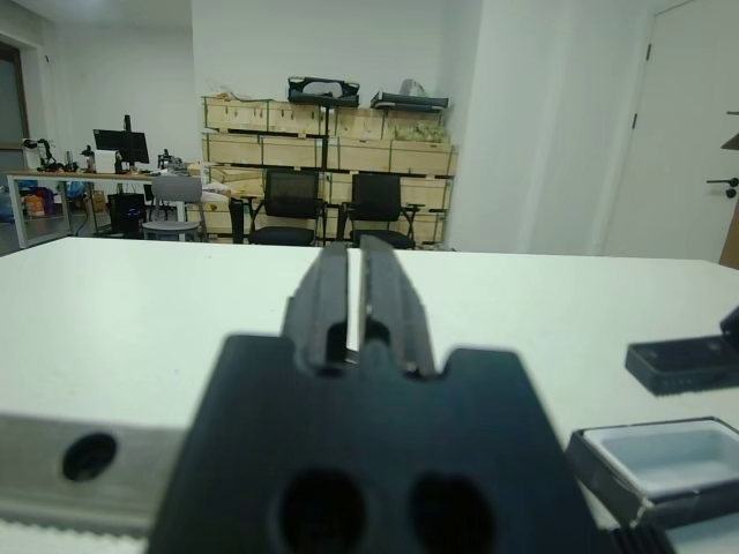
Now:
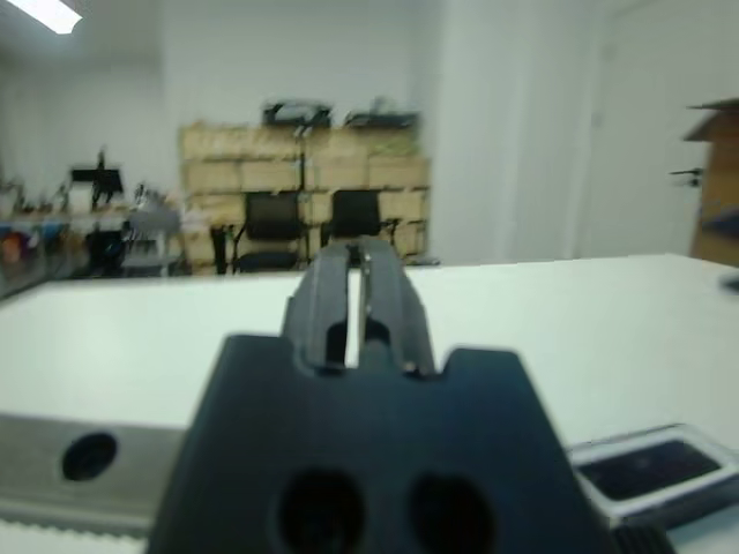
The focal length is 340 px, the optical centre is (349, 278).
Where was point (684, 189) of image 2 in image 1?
[720, 199]
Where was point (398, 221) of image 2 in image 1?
[419, 207]
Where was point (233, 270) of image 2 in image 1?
[250, 242]
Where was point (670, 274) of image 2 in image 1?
[697, 280]
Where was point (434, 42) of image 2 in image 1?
[473, 23]
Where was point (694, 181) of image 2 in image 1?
[731, 192]
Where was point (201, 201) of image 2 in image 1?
[223, 171]
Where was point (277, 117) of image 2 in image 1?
[303, 93]
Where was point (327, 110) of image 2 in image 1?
[353, 90]
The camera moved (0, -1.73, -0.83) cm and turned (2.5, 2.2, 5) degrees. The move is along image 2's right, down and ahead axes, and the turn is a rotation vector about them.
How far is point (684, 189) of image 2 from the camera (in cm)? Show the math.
Match in image 1: (720, 199)
Lens distortion: too large to triangulate
Estimated depth: about 213.2 cm
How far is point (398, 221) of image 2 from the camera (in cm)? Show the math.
Match in image 1: (419, 207)
Lens distortion: small
With the camera's turn undone = (419, 207) rotated by (-2.5, -2.2, -5) degrees = (399, 218)
Parallax in y = 218 - 221 = -3 px, too small to triangulate
Estimated depth: about 303.2 cm
